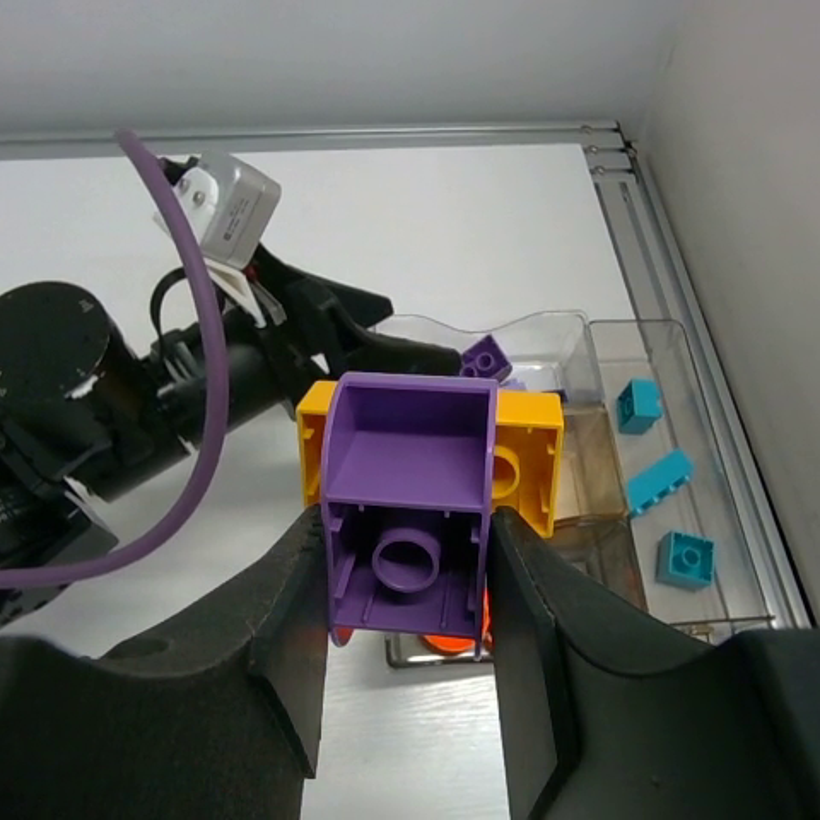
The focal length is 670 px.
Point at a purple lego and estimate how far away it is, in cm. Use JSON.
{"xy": [407, 445], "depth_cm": 13.5}
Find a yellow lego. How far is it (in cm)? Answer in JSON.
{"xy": [530, 427], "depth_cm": 14.8}
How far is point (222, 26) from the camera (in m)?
0.594
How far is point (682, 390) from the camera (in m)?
0.557
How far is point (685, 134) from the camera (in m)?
0.645
